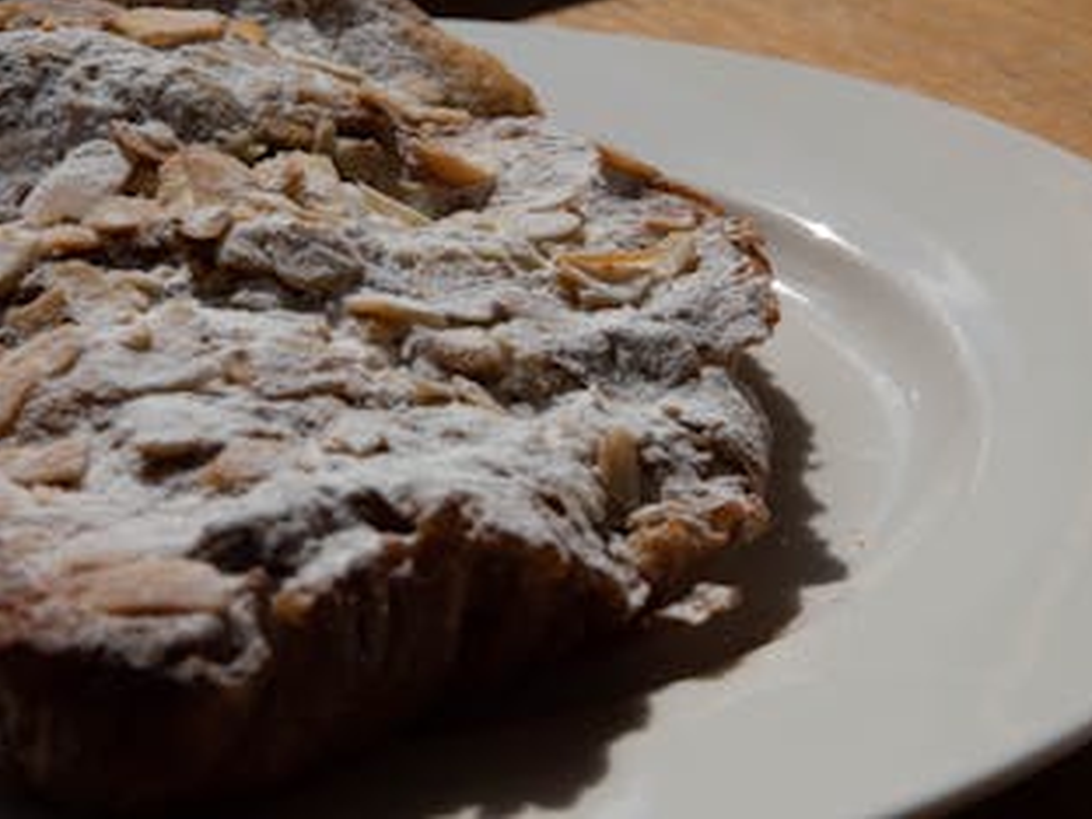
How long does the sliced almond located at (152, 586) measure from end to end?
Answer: 18mm
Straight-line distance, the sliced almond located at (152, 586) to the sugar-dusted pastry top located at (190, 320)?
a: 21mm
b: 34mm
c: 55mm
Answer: c
